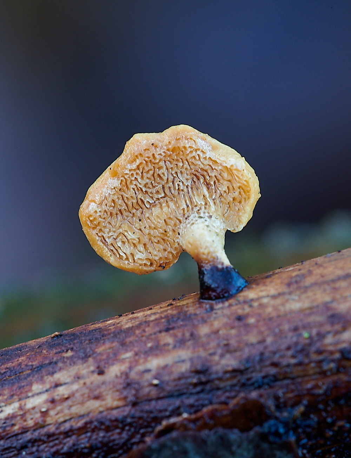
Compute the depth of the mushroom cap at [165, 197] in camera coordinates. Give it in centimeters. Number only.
5.6
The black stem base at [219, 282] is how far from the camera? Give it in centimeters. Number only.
5.0
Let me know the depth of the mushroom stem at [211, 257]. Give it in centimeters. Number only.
5.3
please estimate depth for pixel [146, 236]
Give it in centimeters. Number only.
5.8
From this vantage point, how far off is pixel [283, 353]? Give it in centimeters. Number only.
4.2
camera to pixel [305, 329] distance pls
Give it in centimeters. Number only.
4.3
